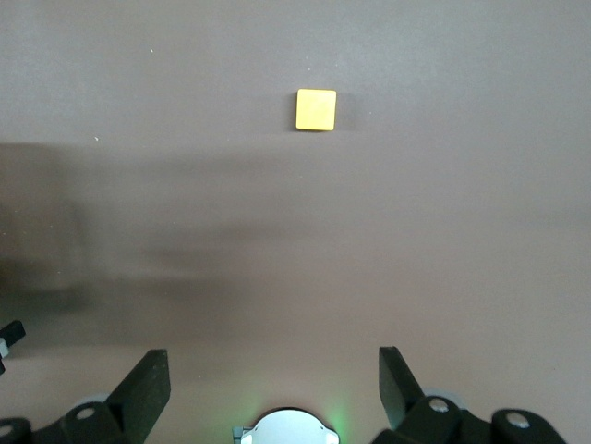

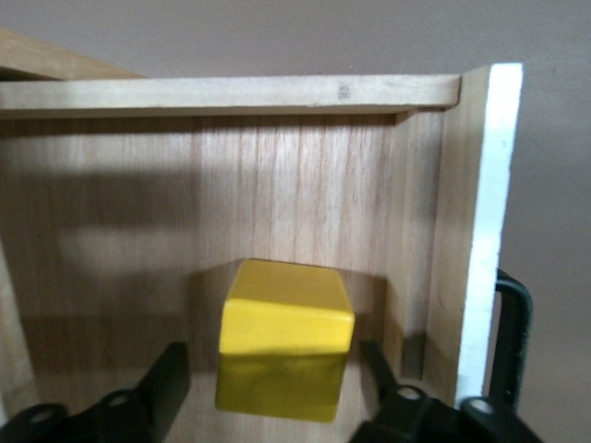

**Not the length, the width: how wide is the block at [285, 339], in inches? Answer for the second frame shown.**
About 2.0 inches

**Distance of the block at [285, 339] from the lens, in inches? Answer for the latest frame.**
About 5.4 inches

